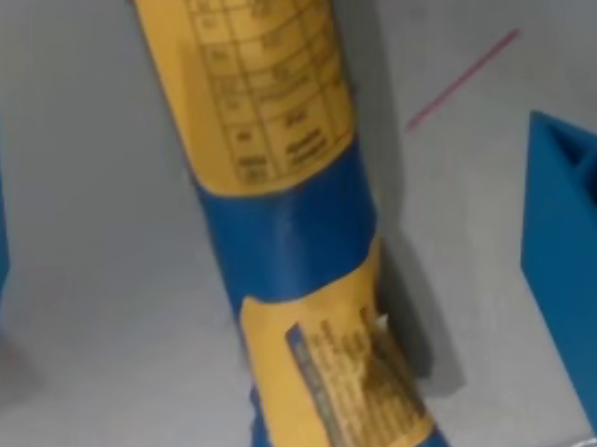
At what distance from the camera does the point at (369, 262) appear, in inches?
9.7 in
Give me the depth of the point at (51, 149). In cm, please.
26.2 cm
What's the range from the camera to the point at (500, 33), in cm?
25.3 cm
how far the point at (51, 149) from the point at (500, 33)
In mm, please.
92 mm
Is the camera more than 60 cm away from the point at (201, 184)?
No
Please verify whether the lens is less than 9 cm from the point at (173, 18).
No
